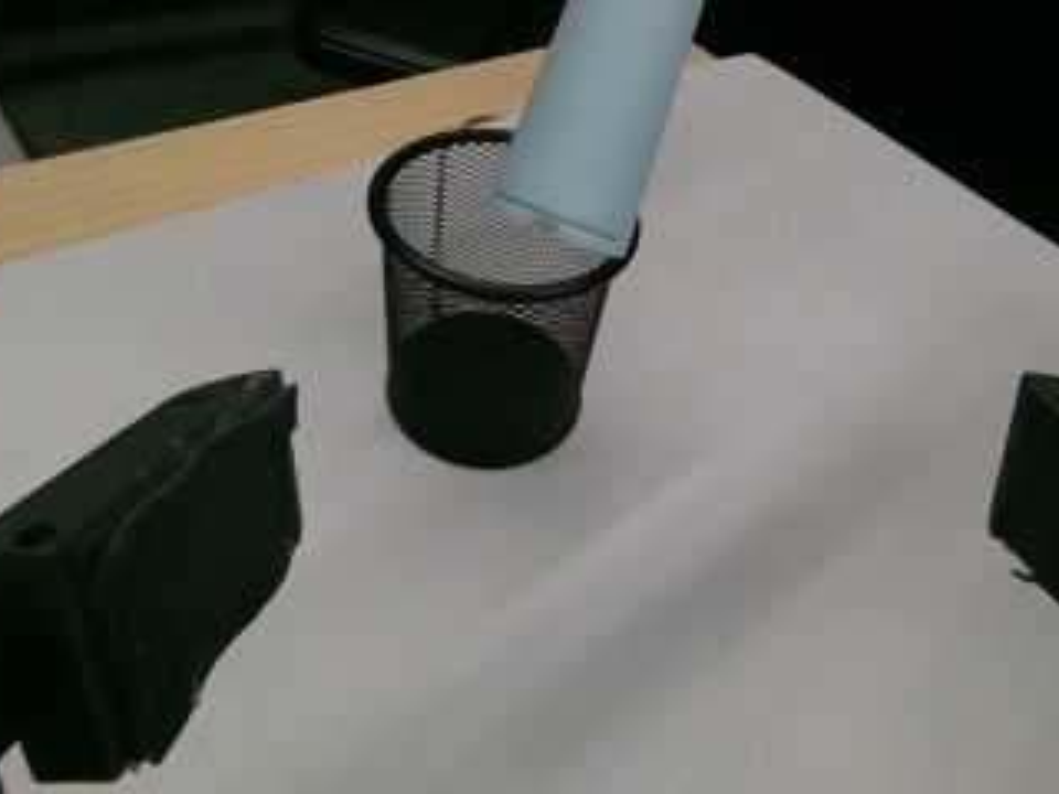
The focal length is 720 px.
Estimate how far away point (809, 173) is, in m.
0.482
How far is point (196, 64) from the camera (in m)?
1.539
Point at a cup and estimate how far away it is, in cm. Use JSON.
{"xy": [494, 289], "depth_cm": 21.6}
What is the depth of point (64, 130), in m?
1.326
